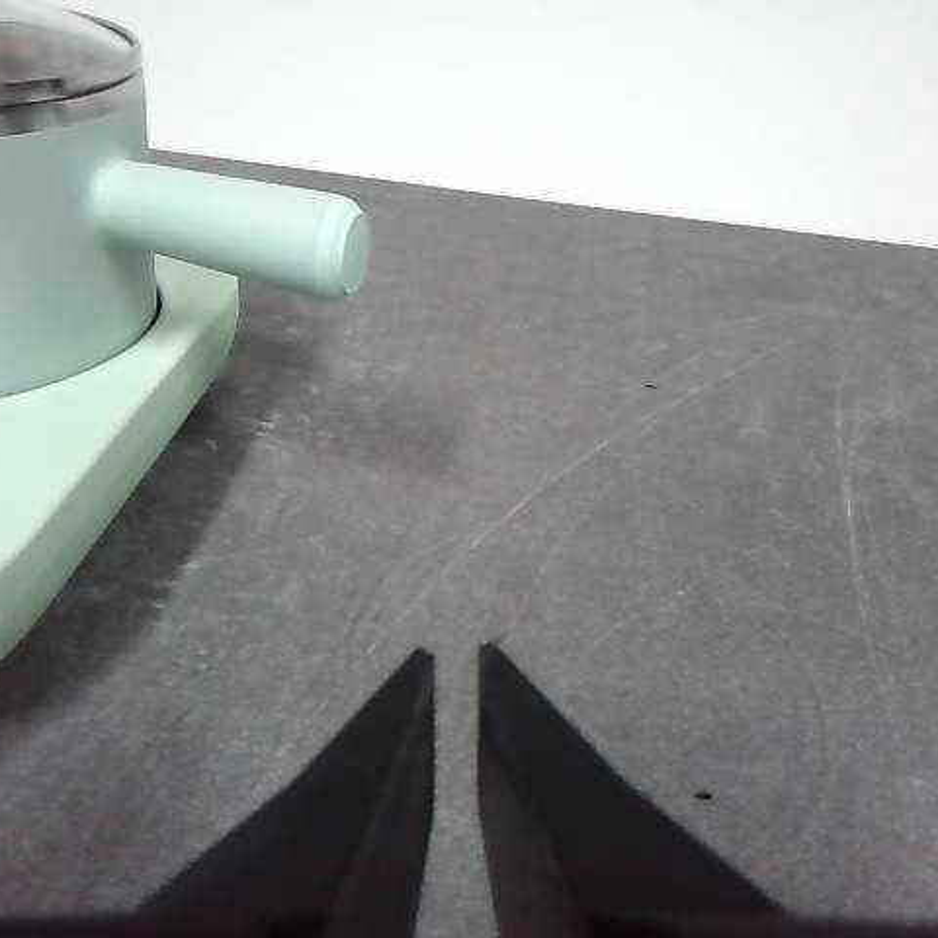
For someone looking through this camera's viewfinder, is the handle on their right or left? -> Left.
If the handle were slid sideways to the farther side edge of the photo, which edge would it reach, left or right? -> Right.
